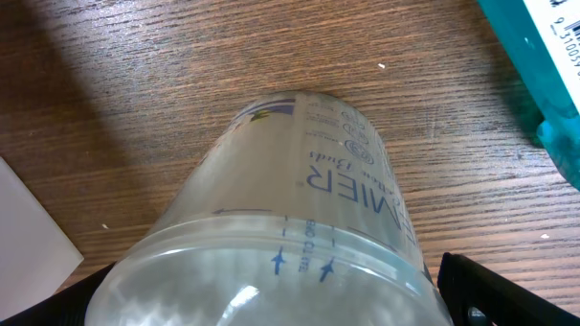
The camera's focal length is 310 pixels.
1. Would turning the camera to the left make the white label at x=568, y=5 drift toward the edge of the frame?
Yes
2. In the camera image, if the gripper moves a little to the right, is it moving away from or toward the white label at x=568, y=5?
Toward
